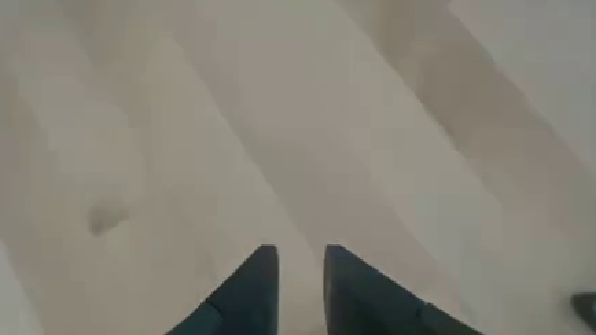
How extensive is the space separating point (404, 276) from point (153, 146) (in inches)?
5.91

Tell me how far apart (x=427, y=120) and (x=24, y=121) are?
228 millimetres

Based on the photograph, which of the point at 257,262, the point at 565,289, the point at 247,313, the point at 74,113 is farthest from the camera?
the point at 74,113

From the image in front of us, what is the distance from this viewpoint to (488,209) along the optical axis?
23.4cm

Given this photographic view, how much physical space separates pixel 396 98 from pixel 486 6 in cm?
7.7

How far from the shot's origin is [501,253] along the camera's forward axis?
228mm

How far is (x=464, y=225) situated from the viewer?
23.1 centimetres

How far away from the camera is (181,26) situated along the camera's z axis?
26.6cm

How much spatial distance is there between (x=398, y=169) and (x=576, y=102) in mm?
101

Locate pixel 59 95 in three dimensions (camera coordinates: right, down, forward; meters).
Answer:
(-0.140, -0.043, 0.253)

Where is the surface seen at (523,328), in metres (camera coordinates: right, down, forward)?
(0.107, 0.077, 0.217)

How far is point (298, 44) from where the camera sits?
0.262 meters

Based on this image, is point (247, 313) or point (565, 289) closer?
point (247, 313)

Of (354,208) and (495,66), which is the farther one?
(495,66)

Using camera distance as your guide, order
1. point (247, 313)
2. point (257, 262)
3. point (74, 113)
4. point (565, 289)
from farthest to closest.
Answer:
point (74, 113)
point (565, 289)
point (257, 262)
point (247, 313)

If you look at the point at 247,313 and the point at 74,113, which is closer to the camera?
the point at 247,313

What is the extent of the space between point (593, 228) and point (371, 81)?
13.3cm

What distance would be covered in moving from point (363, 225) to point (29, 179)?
18.6cm

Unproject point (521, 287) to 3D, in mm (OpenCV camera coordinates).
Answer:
(108, 59, 223)

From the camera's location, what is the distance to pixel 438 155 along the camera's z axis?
24.2 cm

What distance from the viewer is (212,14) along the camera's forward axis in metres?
0.268

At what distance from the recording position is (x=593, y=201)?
236 mm

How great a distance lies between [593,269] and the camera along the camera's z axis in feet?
0.740
